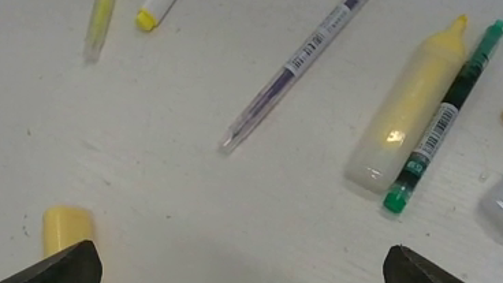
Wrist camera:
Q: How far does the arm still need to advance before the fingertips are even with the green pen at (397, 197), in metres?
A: Estimated 0.074 metres.
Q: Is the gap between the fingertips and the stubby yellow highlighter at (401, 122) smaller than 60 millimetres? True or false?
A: False.
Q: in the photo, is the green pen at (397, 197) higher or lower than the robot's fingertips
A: The green pen at (397, 197) is higher in the photo.
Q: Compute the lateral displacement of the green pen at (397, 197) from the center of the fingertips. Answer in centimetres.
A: 6.7 centimetres right or so.
